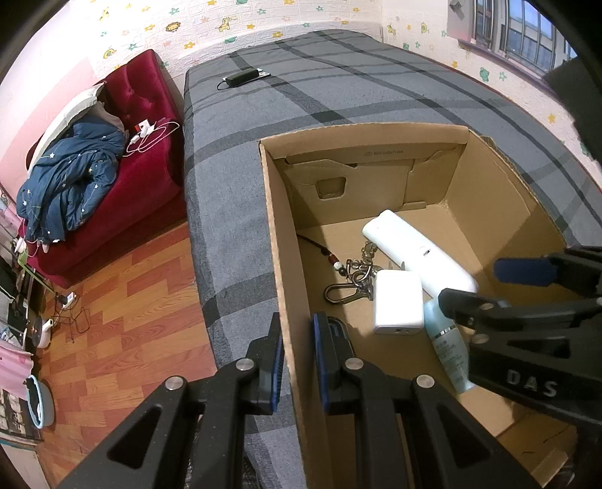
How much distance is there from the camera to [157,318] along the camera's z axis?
2.813 feet

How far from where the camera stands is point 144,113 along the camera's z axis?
0.968 meters

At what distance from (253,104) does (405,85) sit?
0.467m

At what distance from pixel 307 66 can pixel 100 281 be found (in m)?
1.527

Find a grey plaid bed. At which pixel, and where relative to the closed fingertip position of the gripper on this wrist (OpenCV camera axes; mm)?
[339,98], offset (102, -427, 328)

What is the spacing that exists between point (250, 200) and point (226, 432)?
278mm

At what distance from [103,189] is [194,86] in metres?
0.615

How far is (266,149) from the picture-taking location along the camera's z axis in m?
0.172

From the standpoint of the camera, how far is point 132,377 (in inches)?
28.70

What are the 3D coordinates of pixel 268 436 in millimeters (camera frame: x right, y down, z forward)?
(-24, 150, 153)

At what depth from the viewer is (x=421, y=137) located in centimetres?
17.4

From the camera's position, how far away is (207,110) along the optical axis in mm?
517

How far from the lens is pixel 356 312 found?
20.0 centimetres

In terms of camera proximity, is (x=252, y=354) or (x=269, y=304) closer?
(x=252, y=354)

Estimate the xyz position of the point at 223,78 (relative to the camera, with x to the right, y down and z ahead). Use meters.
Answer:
(-0.299, -0.738, 0.695)

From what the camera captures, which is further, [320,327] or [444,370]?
[444,370]

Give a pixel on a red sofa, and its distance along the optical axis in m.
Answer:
(145, 170), 0.809 m

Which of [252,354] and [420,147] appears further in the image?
[420,147]

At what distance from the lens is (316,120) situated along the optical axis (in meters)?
0.394
